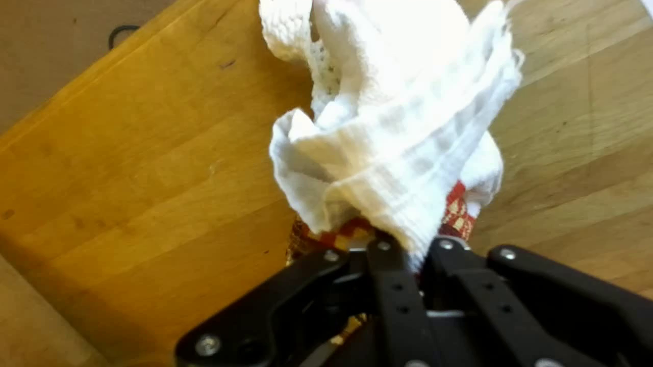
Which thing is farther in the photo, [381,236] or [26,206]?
[26,206]

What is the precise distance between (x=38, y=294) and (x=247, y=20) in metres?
0.43

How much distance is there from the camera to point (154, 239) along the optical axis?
402 mm

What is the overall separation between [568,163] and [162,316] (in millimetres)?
457

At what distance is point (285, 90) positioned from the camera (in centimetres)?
31.6

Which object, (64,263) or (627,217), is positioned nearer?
(627,217)

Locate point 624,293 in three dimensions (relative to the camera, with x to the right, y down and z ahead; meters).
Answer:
(0.080, 0.029, 0.101)

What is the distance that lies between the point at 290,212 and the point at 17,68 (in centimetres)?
127.3

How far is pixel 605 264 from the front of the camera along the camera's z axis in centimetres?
34.4

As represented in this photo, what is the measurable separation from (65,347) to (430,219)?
0.52 metres

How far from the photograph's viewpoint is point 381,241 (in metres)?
0.13

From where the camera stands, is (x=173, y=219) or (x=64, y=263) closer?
(x=173, y=219)

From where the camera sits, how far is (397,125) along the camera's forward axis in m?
0.13

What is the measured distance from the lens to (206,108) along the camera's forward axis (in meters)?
0.33

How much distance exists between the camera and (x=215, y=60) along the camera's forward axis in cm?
31.3

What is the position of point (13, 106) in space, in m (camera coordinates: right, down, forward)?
(-1.018, -0.256, 1.210)

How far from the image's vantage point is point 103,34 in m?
1.08
